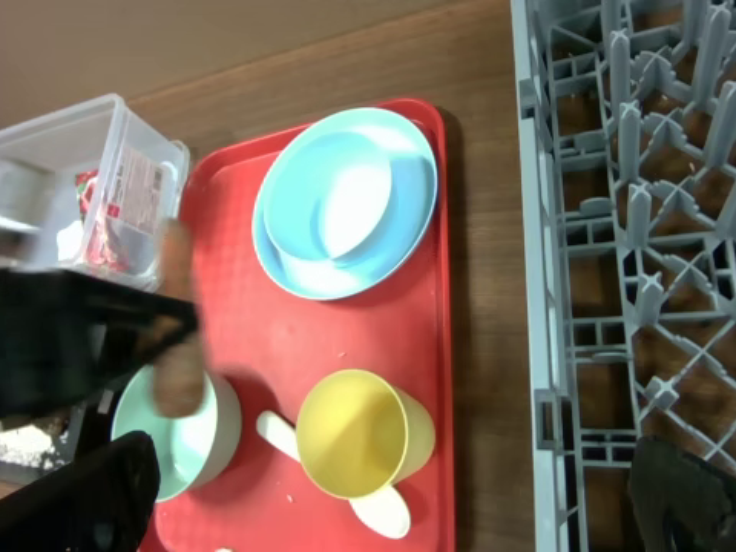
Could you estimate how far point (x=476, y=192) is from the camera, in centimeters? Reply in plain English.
It's about 40.6 centimetres away.
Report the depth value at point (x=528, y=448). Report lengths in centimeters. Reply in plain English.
Maybe 33.0 centimetres.
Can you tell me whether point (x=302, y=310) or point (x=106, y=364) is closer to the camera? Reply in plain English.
Point (x=106, y=364) is nearer the lens.
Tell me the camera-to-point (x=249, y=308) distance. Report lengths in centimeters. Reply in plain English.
The depth is 47.6 centimetres.
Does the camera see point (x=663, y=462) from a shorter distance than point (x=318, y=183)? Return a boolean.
true
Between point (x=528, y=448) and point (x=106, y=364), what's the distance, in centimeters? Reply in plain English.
26.0 centimetres or so.
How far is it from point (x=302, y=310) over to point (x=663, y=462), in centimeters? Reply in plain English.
38.0 centimetres or so.
